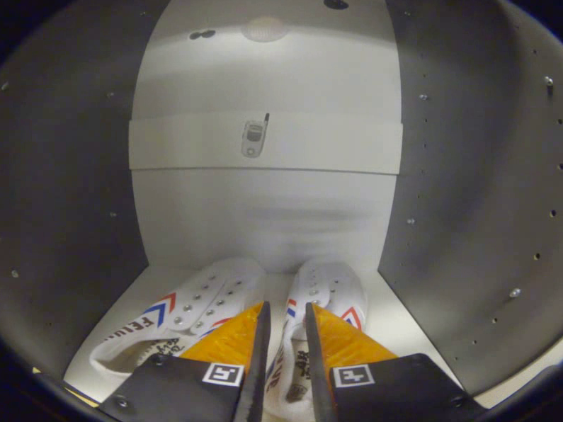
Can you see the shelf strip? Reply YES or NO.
YES
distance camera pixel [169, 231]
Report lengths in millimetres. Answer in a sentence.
In this image, the depth of pixel [169, 231] is roughly 285 mm.
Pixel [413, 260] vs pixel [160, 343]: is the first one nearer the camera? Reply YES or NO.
NO
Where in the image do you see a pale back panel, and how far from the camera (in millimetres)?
[265, 217], 280 mm
